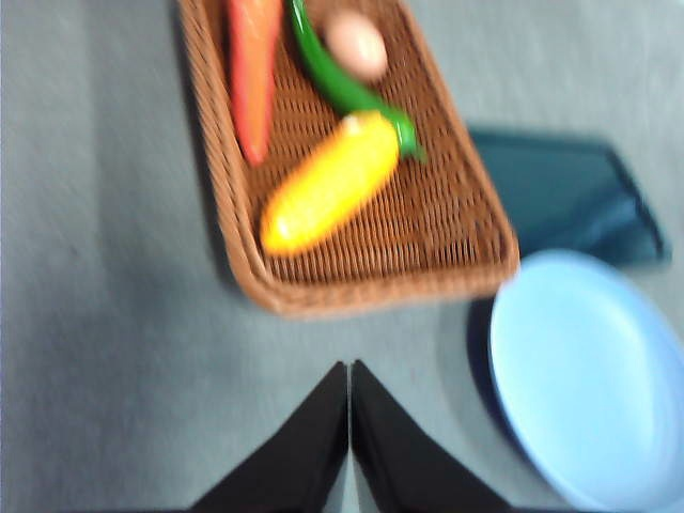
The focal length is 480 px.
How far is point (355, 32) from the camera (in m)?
0.401
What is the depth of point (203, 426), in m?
0.269
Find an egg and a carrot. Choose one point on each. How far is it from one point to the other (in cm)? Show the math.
Egg: pixel (357, 44), depth ≈ 39.9 cm
Carrot: pixel (254, 64), depth ≈ 33.9 cm
Gap across the image ≈ 8.3 cm
Depth gap = 39.9 − 33.9 = 6.0 cm
Total distance = √(gap across the image² + depth gap²) = √(8.3² + 6.0²) = 10.2 cm
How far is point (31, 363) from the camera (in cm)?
25.1
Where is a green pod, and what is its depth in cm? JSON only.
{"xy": [337, 81], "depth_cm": 38.5}
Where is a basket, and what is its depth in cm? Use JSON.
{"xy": [353, 294], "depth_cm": 26.4}
